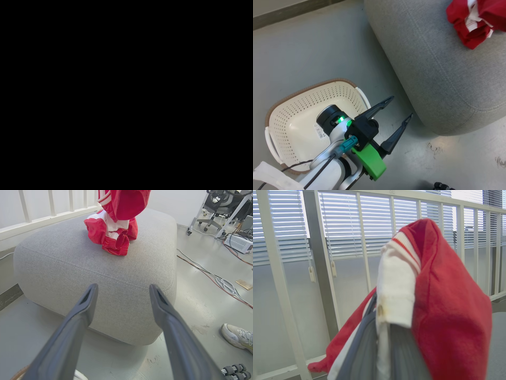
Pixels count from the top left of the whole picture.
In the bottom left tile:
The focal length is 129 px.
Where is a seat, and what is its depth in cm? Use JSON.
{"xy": [82, 266], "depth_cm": 34.5}
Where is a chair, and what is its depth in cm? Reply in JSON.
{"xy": [216, 205], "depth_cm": 194.6}
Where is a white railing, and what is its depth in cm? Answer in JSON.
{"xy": [29, 224], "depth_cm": 67.2}
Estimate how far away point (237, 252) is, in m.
1.748
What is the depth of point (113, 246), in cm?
33.6
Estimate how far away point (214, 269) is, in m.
1.217
